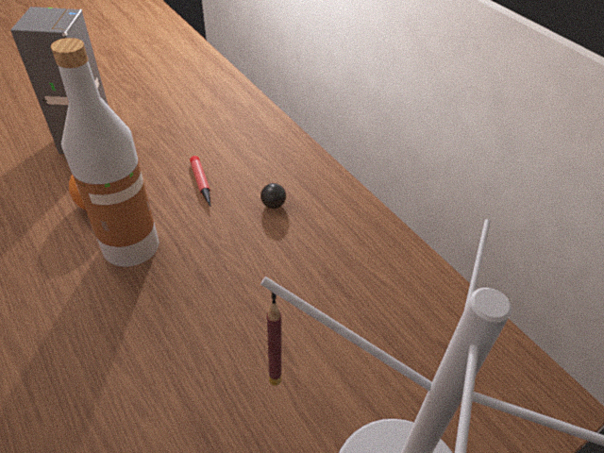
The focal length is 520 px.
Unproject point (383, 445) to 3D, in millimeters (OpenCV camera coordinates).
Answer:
(87, 233, 543)

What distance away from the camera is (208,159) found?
2.894 ft

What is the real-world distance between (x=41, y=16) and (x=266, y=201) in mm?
412

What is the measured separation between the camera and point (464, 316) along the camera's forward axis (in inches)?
11.77

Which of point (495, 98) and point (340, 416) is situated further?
point (495, 98)

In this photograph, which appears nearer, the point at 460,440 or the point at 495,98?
the point at 460,440

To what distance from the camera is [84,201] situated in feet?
2.116

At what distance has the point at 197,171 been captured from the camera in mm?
837

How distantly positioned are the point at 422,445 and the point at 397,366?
0.315ft

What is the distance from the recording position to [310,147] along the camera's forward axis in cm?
91.5

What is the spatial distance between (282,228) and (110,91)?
0.491 m

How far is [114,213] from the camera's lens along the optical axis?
64.7 cm

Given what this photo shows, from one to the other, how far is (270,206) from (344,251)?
0.134 meters

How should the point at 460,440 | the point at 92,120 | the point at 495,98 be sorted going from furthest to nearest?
the point at 495,98
the point at 92,120
the point at 460,440

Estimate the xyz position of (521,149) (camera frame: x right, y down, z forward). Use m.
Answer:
(0.392, -0.138, 0.899)

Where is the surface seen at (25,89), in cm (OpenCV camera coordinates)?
(-52.3, -26.0, 100.8)

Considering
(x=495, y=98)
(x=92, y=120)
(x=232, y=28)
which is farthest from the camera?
(x=232, y=28)

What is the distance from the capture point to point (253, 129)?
94.6 centimetres

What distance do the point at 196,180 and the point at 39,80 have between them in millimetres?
265

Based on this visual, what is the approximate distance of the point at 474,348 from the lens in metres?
0.299

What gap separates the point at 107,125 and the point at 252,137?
1.227 ft

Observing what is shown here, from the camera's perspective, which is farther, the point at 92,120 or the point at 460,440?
the point at 92,120

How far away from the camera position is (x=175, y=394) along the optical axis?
1.946 feet
